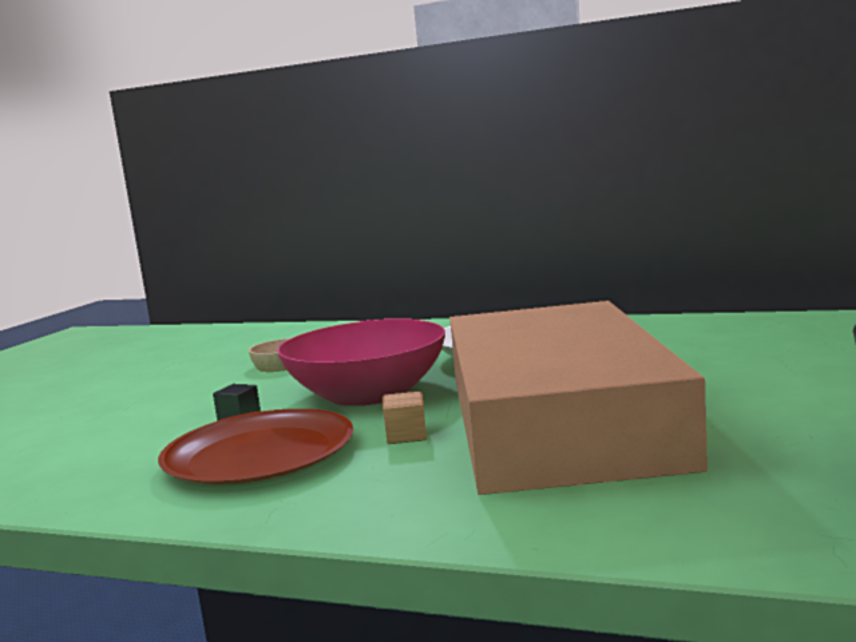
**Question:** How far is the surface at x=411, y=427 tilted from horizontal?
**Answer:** 90 deg

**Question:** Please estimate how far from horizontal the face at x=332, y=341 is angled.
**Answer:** 64 deg

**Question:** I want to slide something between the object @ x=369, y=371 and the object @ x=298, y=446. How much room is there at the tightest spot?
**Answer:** 2.0cm

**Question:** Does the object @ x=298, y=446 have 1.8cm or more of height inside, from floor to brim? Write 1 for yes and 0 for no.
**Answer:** 0

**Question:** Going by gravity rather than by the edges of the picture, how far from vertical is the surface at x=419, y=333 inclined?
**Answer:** 23 deg

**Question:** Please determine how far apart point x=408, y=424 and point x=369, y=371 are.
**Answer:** 7.2cm

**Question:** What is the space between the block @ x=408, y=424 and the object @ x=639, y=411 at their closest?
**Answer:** 2.8cm

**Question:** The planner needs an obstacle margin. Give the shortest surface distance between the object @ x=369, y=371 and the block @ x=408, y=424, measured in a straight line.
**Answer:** 3.6cm

